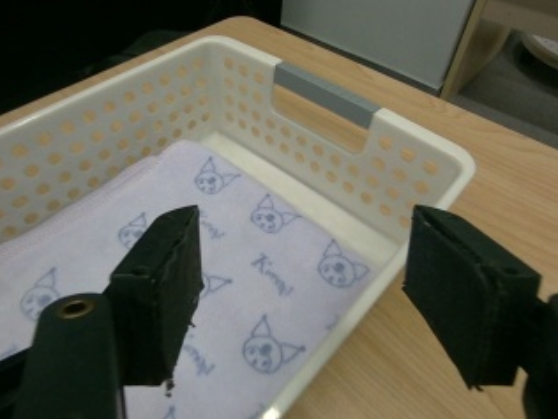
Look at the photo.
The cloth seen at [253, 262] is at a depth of 9.9 inches.
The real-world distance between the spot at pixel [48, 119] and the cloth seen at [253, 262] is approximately 5.9 inches.
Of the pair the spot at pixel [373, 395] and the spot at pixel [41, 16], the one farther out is the spot at pixel [41, 16].
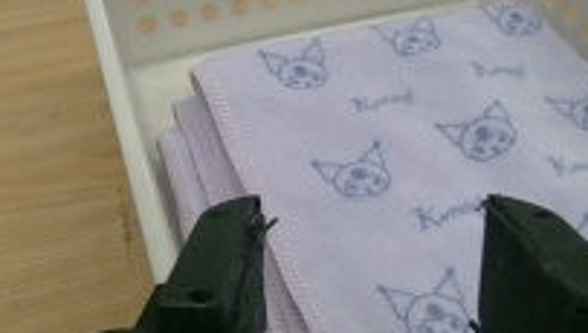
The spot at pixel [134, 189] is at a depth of 6.2 inches.
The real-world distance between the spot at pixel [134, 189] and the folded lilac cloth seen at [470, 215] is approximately 4.8 inches.
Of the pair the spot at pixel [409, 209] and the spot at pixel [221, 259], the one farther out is the spot at pixel [409, 209].
